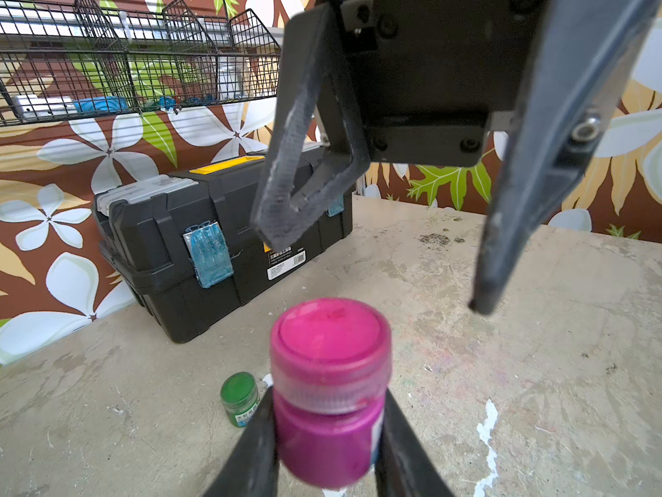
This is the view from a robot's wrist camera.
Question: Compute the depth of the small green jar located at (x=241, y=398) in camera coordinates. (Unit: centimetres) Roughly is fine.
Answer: 26 centimetres

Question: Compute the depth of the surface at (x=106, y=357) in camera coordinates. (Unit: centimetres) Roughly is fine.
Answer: 38 centimetres

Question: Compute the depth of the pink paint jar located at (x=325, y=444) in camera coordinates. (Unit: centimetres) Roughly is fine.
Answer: 7 centimetres

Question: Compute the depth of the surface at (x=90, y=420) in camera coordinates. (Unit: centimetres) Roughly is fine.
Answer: 30 centimetres

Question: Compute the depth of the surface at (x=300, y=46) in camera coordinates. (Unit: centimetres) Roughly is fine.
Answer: 9 centimetres

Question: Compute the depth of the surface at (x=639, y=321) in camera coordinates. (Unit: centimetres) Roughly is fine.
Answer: 33 centimetres

